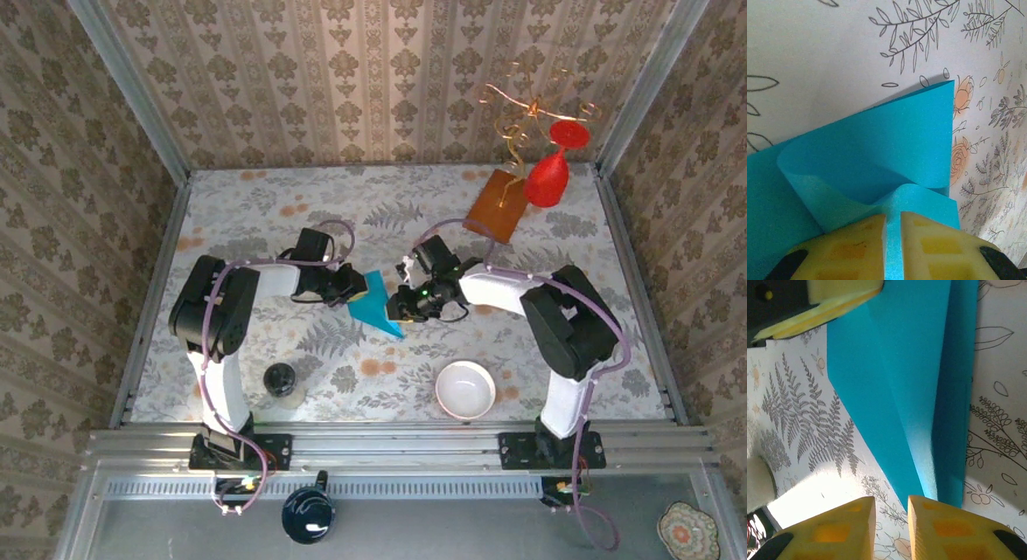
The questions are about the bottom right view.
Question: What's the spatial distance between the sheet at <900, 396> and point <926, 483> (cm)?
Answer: 4.8 cm

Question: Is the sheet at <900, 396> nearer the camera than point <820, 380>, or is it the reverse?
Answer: The sheet at <900, 396>

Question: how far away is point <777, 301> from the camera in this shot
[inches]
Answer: 3.2 in

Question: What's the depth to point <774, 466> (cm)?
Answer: 26.8 cm

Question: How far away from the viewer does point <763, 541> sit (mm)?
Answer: 342 mm

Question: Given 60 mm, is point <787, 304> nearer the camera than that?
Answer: No

